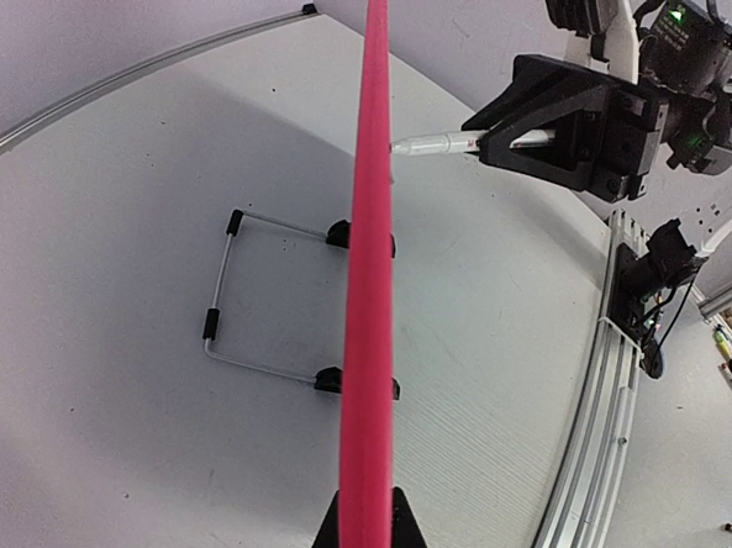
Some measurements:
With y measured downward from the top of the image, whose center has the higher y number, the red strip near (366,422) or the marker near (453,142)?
The red strip.
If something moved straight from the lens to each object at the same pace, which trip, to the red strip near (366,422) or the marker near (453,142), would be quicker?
The red strip.
